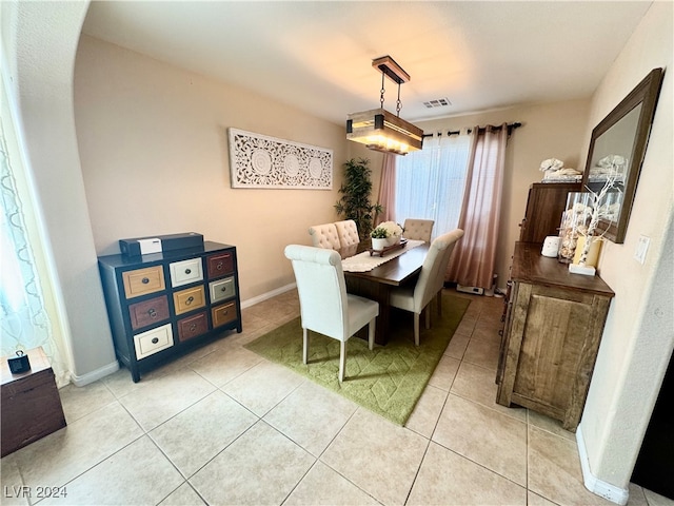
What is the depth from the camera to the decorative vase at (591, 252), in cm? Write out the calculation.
Edge pixels: (595, 236), (588, 265)
True size across the line of sight ≈ 19.2 cm
Size in the image = √((595 − 588)² + (265 − 236)²) = 30 px
Focal length ≈ 270 px
Distance = focal length × true size / size in the image = 270 × 19.2 / 30 = 172.8 cm
